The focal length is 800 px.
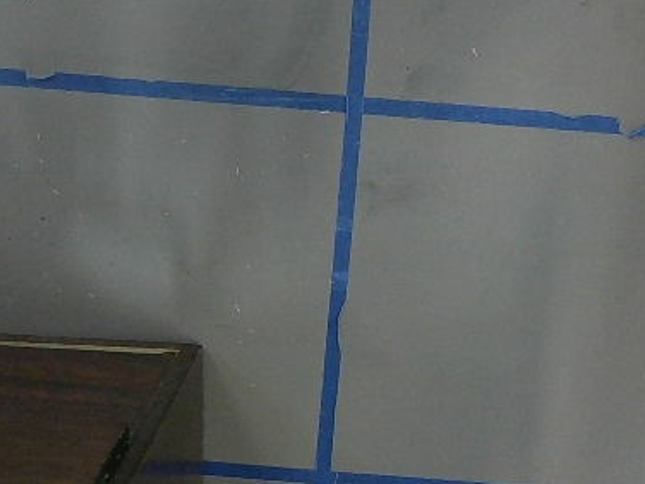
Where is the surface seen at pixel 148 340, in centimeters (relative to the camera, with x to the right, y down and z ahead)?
(-10.7, 6.1, 49.7)

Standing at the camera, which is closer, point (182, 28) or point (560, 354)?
point (182, 28)

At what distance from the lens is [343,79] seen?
0.453 meters

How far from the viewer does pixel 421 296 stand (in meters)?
0.483

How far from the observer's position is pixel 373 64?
45.0cm

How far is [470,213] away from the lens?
46.9 cm

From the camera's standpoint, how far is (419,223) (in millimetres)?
472

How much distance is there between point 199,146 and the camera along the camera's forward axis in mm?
466

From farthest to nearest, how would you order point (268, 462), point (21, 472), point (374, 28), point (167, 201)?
point (268, 462)
point (167, 201)
point (374, 28)
point (21, 472)

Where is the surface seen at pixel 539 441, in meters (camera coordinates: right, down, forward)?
(0.137, 0.126, 0.503)

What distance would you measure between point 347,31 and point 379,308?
16.5 cm

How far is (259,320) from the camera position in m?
0.491

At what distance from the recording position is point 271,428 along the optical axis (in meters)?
0.509

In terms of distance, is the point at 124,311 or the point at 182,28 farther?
the point at 124,311

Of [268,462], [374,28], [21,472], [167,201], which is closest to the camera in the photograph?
[21,472]

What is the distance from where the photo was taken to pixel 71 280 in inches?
19.31

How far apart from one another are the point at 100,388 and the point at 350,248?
6.33 inches

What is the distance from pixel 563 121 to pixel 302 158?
152 mm

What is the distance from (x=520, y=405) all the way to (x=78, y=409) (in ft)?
0.862

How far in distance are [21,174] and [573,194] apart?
32.5 centimetres

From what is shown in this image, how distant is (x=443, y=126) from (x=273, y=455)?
234mm

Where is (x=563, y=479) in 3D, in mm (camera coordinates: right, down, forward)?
(154, 152, 508)

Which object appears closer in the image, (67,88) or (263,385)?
(67,88)
